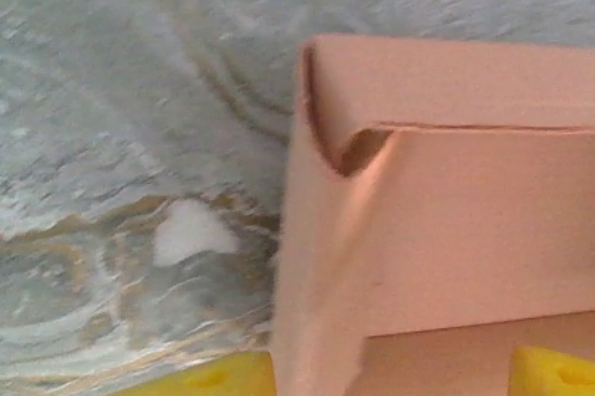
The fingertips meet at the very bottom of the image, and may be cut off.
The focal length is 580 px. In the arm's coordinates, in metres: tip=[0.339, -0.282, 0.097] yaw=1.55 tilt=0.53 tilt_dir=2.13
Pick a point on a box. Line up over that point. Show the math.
Box: pixel (494, 199)
Where the gripper would land: (263, 245)
Error right in the picture ≈ 0.060 m
Error up in the picture ≈ 0.012 m
Picture right, in the arm's axes = (cos(yaw), sin(yaw)) = (cos(1.55), sin(1.55)) = (0.021, 1.000)
Picture up, in the arm's axes = (-sin(yaw), cos(yaw)) = (-1.000, 0.021)
Move = error right × picture right + error up × picture up = 0.060 × (0.021, 1.000) + 0.012 × (-1.000, 0.021) = (-0.011, 0.060) m
Goal = tip + move = (0.339, -0.282) + (-0.011, 0.060) = (0.328, -0.222) m
Length of the move = √((-0.011)² + 0.060²) = 0.061 m
Lined up before moving (within 0.02 m)? 0.061 ≥ 0.02, so no
